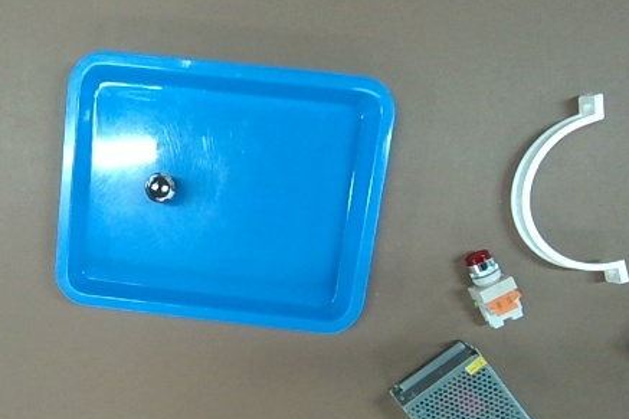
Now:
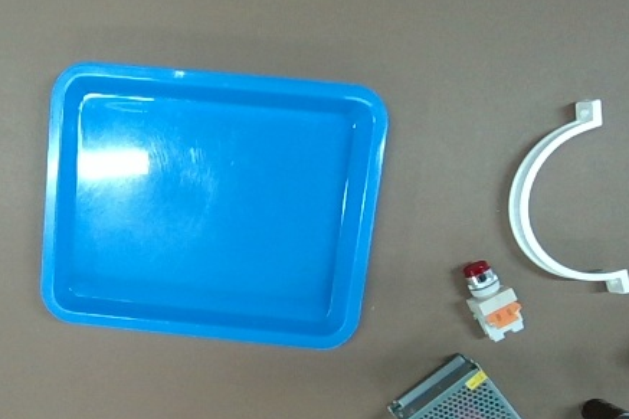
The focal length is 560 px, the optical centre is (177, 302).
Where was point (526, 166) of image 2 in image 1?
[528, 158]
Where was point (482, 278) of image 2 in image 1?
[484, 267]
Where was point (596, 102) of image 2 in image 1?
[598, 96]
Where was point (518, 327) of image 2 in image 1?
[518, 315]
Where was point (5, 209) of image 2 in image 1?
[21, 194]
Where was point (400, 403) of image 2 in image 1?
[402, 387]
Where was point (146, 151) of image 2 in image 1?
[158, 139]
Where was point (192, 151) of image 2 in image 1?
[203, 140]
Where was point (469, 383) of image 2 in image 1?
[469, 368]
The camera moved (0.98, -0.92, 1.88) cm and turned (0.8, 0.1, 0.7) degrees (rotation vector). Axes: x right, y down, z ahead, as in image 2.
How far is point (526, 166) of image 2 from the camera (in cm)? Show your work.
Same point in image 1: (528, 158)
Lens distortion: small
Corrected for the turn = (528, 158) rotated by (-0.8, -0.1, -0.7) degrees = (524, 162)
Parallax in y = 162 − 166 = -4 px, too small to triangulate
Depth by eye ≈ 55.8 cm
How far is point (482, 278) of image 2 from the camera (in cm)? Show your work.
Same point in image 1: (484, 267)
Lens distortion: small
Corrected for the turn = (484, 267) rotated by (-0.8, -0.1, -0.7) degrees = (482, 271)
Parallax in y = 271 − 278 = -7 px, too small to triangulate
Depth by eye ≈ 57.0 cm
